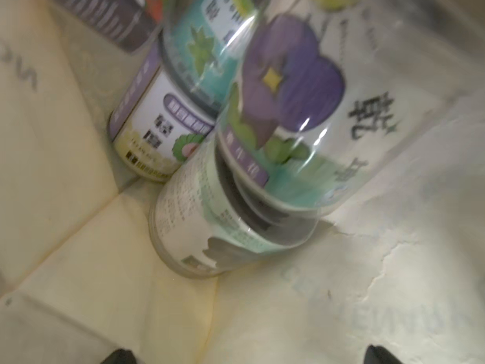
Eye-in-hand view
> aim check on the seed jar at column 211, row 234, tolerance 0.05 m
yes
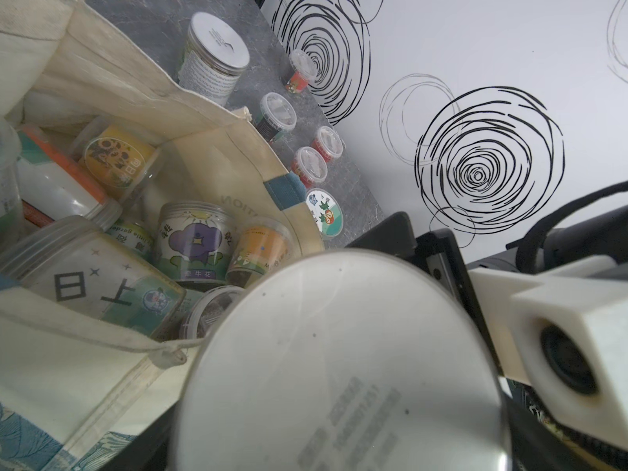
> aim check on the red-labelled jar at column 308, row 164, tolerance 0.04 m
no
